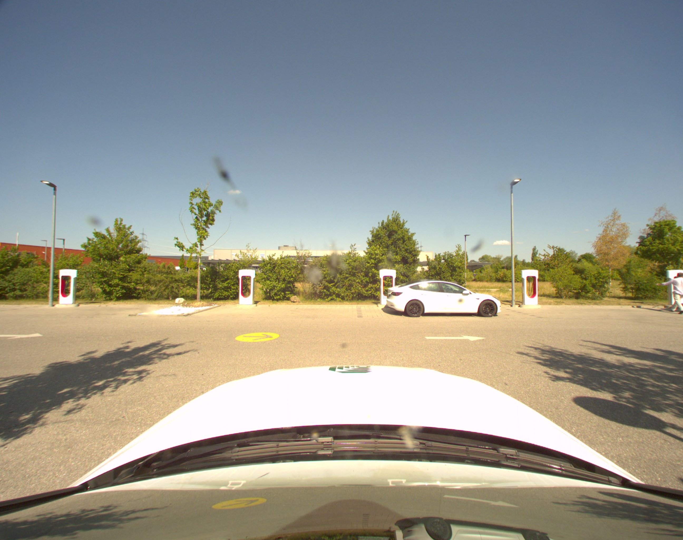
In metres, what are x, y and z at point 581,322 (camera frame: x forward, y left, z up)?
(8.52, -7.84, -1.78)

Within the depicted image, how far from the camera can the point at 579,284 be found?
14580 mm

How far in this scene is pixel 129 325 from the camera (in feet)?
26.5

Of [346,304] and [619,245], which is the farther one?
[619,245]

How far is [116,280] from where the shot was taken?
49.1 ft

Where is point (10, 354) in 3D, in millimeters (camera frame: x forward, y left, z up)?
(4814, 6329, -1598)

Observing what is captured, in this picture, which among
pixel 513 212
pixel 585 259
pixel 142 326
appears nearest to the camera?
pixel 142 326

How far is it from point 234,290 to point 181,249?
345 centimetres

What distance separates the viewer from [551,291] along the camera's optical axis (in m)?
16.4

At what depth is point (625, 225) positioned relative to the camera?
30682 mm

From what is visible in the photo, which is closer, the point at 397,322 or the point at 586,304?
the point at 397,322

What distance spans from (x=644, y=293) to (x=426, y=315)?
14.3m

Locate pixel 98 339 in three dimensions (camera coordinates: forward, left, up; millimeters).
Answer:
(6047, 5864, -1658)

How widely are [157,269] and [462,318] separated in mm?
16164

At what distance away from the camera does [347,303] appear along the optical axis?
13603 millimetres

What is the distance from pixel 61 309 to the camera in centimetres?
1206

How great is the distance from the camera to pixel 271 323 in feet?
27.3

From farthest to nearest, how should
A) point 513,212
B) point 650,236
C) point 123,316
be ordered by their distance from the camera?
1. point 650,236
2. point 513,212
3. point 123,316

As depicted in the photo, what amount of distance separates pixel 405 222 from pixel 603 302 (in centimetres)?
1146

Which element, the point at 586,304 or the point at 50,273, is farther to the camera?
the point at 50,273

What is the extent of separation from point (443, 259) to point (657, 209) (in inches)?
1318

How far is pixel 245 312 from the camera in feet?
36.1

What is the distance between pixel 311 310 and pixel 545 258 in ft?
132
